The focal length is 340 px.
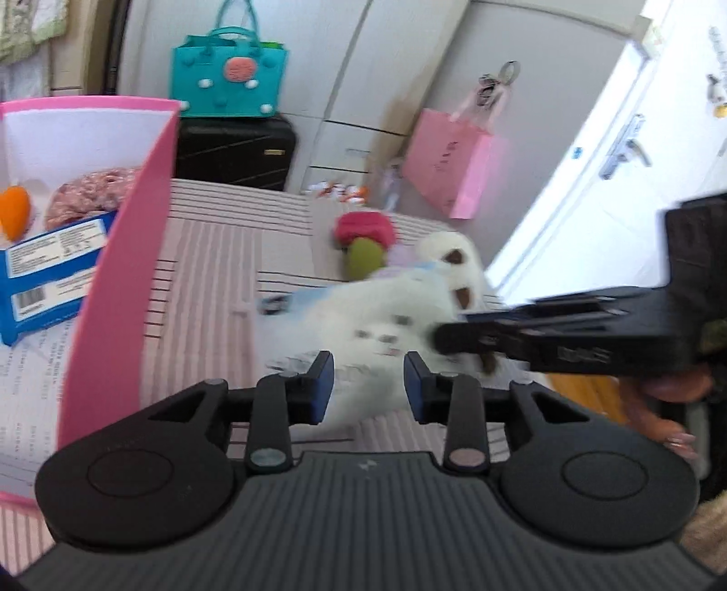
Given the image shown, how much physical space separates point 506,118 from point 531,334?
0.886 meters

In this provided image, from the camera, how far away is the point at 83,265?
0.182 metres

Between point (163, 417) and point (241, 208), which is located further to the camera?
point (241, 208)

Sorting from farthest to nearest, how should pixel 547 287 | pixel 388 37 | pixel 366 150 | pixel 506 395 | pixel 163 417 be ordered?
pixel 366 150 → pixel 547 287 → pixel 388 37 → pixel 506 395 → pixel 163 417

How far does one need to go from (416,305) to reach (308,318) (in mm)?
65

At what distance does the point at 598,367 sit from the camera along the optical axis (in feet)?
0.365

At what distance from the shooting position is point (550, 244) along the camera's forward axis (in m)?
0.867

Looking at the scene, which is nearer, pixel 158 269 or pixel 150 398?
pixel 150 398

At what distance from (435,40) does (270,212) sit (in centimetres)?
102.6

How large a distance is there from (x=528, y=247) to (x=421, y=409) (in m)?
0.878

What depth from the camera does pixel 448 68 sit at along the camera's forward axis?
1.020 metres

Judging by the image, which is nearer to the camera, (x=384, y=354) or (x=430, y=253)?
(x=384, y=354)

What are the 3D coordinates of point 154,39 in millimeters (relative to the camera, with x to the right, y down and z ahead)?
(-584, -665, 619)

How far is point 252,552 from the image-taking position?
35 mm

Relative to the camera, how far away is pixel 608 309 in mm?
149

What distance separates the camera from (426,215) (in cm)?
110.5

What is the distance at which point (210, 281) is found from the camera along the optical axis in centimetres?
25.0

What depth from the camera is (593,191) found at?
2.456ft

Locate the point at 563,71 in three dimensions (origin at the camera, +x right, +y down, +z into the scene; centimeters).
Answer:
(49.7, -52.5, 62.3)

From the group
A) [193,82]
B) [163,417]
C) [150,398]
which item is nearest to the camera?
[163,417]

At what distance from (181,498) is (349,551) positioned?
3.0 cm

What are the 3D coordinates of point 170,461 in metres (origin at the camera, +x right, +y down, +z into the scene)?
(-0.038, 0.035, 0.051)

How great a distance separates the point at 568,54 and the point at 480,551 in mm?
967
